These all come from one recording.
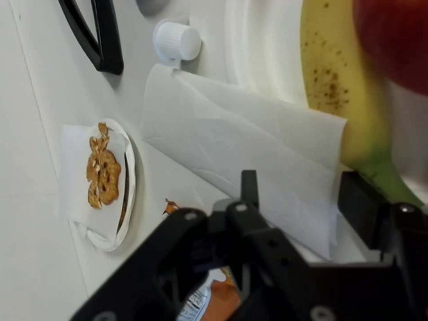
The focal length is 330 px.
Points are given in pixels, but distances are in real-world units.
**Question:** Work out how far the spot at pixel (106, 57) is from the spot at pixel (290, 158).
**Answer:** 0.280 meters.

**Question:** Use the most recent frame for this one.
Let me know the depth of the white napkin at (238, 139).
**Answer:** 0.219 meters.

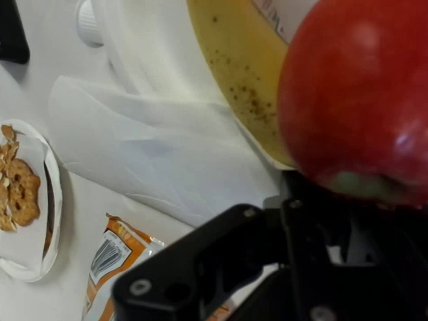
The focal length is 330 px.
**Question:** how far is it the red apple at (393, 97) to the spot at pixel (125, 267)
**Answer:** 0.190 meters.

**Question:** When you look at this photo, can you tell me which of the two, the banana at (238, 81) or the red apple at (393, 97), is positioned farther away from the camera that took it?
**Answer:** The banana.

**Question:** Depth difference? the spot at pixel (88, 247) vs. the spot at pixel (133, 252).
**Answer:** 0.059 meters.

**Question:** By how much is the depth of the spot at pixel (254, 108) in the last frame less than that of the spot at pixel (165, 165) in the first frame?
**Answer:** 0.163 meters.

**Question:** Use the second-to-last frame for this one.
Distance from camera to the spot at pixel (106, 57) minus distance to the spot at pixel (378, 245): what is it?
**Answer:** 0.253 meters.

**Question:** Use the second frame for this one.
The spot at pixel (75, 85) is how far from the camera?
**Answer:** 0.251 meters.

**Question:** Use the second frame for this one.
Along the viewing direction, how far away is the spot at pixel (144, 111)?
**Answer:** 0.211 meters.

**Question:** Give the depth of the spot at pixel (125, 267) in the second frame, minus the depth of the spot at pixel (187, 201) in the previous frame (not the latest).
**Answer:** -0.067 meters.

